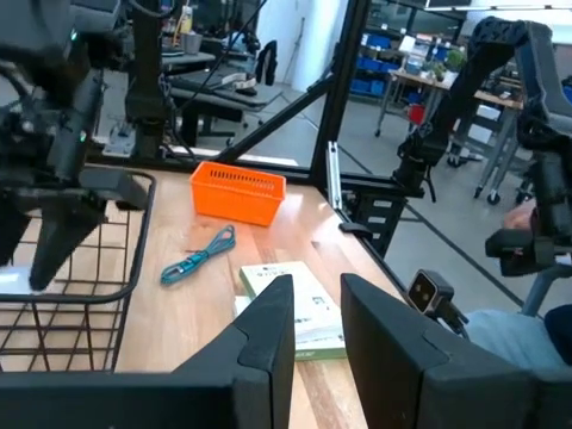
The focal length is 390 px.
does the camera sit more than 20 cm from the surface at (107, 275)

Yes.

